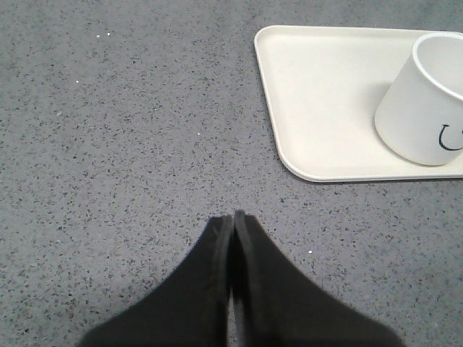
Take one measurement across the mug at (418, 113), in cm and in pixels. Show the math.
True span ~ 11.1 cm
Opposite edges: (418, 38), (418, 163)
Apparent span = 163 - 38 = 125 px
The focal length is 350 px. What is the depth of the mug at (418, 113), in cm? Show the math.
Depth = focal length * true span / apparent span = 350 * 11.1 / 125 = 31.1 cm
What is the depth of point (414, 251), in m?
0.289
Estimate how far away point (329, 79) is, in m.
0.399
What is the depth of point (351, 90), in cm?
39.3
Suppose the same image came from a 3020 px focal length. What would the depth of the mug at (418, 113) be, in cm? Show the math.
Depth = focal length * true span / apparent span = 3020 * 11.1 / 125 = 268.2 cm
